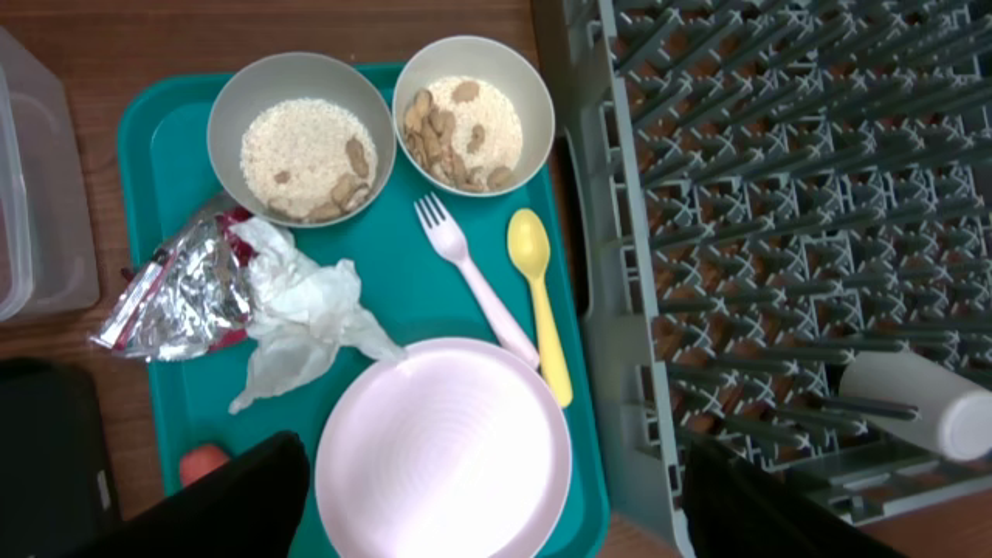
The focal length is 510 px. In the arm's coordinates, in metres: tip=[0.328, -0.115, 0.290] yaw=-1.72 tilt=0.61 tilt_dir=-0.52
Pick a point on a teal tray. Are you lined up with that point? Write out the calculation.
Teal tray: at (414, 289)
Spot straight below the gripper: (400, 366)
Error right in the image ≈ 0.010 m
Error up in the image ≈ 0.057 m
Image right, in the arm's axes = (cos(yaw), sin(yaw)) = (cos(-1.72), sin(-1.72)) = (-0.149, -0.989)
Image up, in the arm's axes = (-sin(yaw), cos(yaw)) = (0.989, -0.149)
Move = error right * image right + error up * image up = 0.010 * (-0.149, -0.989) + 0.057 * (0.989, -0.149) = (0.055, -0.018) m
New position = tip + move = (0.328, -0.115) + (0.055, -0.018) = (0.383, -0.133) m
Distance to move = sqrt(0.055^2 + (-0.018)^2) = 0.058 m
Lined up (within 0.02 m)? 0.058 >= 0.02, so no
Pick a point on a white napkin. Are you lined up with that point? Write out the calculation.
White napkin: at (312, 318)
Spot straight below the gripper: (400, 366)
Error right in the image ≈ -0.060 m
Error up in the image ≈ 0.032 m
Image right, in the arm's axes = (cos(yaw), sin(yaw)) = (cos(-1.72), sin(-1.72)) = (-0.149, -0.989)
Image up, in the arm's axes = (-sin(yaw), cos(yaw)) = (0.989, -0.149)
Move = error right * image right + error up * image up = -0.060 * (-0.149, -0.989) + 0.032 * (0.989, -0.149) = (0.041, 0.055) m
New position = tip + move = (0.328, -0.115) + (0.041, 0.055) = (0.369, -0.060) m
Distance to move = sqrt(0.041^2 + 0.055^2) = 0.069 m
Lined up (within 0.02 m)? 0.069 >= 0.02, so no
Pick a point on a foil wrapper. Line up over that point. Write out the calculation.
Foil wrapper: at (180, 315)
Spot straight below the gripper: (400, 366)
Error right in the image ≈ -0.141 m
Error up in the image ≈ 0.032 m
Image right, in the arm's axes = (cos(yaw), sin(yaw)) = (cos(-1.72), sin(-1.72)) = (-0.149, -0.989)
Image up, in the arm's axes = (-sin(yaw), cos(yaw)) = (0.989, -0.149)
Move = error right * image right + error up * image up = -0.141 * (-0.149, -0.989) + 0.032 * (0.989, -0.149) = (0.053, 0.135) m
New position = tip + move = (0.328, -0.115) + (0.053, 0.135) = (0.381, 0.020) m
Distance to move = sqrt(0.053^2 + 0.135^2) = 0.145 m
Lined up to begin with (within 0.02 m)? 0.145 >= 0.02, so no
